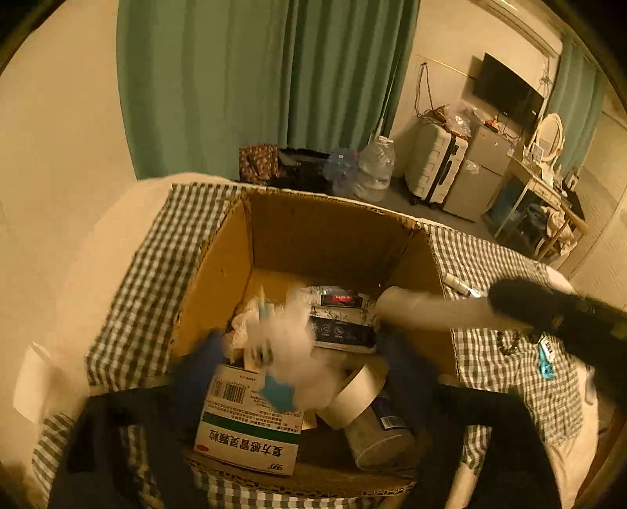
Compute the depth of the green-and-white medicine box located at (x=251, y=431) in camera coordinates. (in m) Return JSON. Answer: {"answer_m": 0.139}
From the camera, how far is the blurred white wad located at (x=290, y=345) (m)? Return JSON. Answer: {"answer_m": 0.232}
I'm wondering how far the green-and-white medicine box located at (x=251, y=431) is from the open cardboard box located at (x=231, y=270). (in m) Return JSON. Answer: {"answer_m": 0.175}
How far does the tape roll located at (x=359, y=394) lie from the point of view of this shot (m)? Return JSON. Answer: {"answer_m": 0.199}
